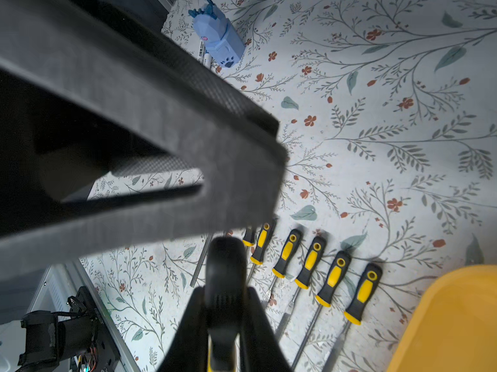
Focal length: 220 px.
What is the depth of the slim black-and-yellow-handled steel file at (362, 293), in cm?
21.7
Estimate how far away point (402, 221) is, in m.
0.234
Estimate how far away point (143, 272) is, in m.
0.427
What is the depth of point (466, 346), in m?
0.188
